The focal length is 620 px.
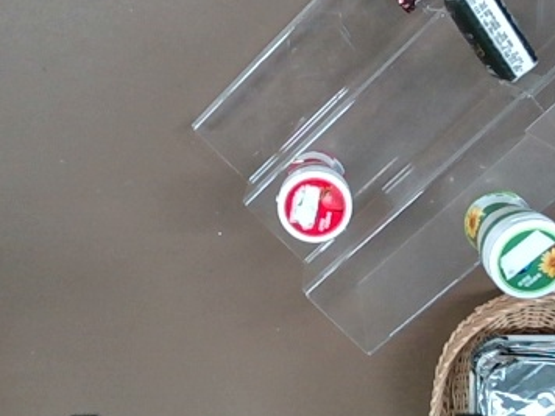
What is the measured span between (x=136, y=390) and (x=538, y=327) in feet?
1.382

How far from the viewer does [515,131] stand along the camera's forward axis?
53.3cm

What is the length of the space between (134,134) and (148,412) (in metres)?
0.300

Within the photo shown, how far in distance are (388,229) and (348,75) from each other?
148 mm

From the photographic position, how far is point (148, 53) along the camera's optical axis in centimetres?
57.0

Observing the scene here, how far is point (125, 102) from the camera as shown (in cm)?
58.4

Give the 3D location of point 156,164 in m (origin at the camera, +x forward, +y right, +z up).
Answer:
(0.599, -0.115, 0.042)

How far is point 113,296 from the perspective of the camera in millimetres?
642

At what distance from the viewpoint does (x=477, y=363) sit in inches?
22.54

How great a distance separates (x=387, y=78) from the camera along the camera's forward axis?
561 mm

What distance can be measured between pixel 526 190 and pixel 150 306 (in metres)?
0.382

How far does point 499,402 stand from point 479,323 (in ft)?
0.260

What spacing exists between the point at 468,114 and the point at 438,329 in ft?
0.733

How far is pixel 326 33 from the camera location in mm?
552

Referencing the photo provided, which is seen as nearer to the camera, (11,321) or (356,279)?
(356,279)

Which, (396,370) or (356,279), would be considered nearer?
(356,279)

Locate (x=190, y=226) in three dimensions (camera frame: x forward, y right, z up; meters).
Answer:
(0.613, -0.084, -0.018)

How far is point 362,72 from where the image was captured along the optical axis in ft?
1.844

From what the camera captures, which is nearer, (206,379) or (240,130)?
(240,130)

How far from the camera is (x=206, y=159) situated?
1.951 ft

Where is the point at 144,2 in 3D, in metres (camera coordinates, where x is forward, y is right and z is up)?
(0.558, -0.117, 0.182)
